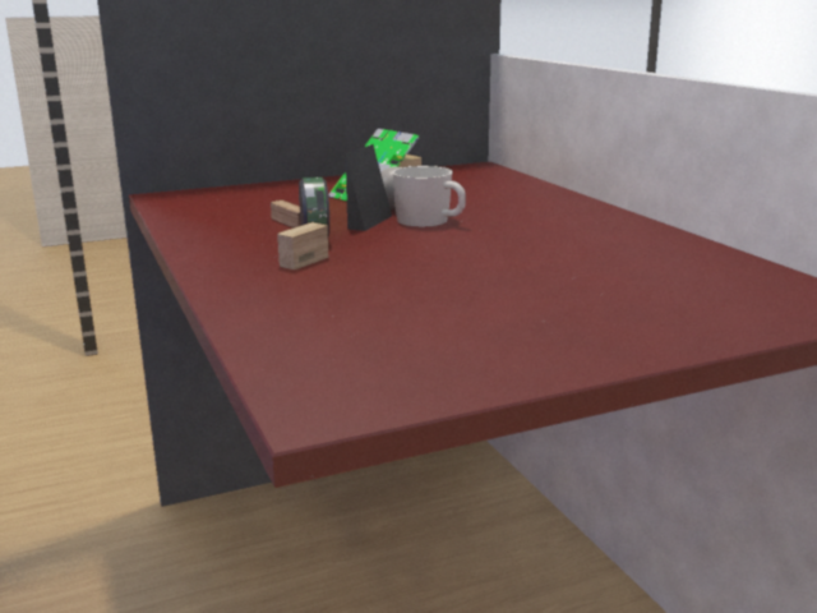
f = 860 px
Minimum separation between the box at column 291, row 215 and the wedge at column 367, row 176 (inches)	2.2in
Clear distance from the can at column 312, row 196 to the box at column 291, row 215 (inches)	0.6in
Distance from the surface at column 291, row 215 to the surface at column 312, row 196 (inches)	4.6in
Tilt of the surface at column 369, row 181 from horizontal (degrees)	75 deg
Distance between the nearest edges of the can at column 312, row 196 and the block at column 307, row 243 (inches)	1.1in
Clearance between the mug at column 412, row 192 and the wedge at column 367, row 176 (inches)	0.5in
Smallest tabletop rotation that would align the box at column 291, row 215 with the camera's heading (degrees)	37 deg
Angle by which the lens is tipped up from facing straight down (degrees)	70 deg
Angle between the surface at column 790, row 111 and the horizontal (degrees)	90 deg
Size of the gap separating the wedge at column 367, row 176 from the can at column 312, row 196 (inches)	1.3in
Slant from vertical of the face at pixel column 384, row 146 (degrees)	48 deg
